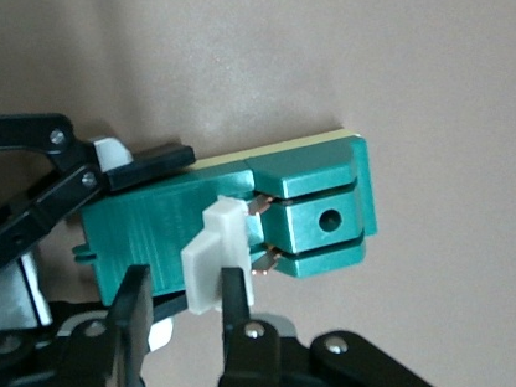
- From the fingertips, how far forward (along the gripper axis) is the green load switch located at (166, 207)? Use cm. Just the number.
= 2.5
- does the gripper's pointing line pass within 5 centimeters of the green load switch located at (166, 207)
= yes
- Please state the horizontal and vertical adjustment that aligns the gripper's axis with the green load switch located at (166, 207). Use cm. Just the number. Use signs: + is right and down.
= -0.7, -2.7
